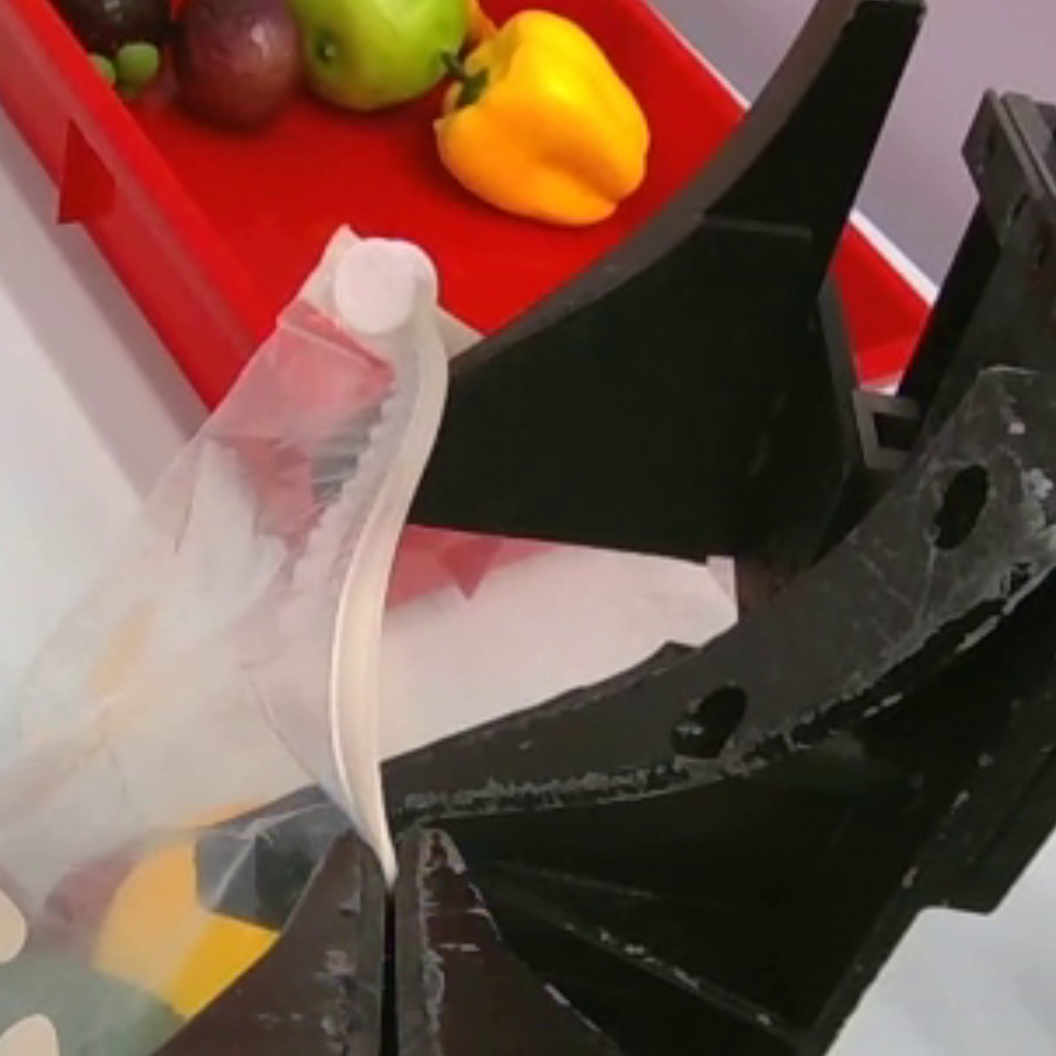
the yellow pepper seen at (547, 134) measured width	9 centimeters
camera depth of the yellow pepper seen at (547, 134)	59 centimeters
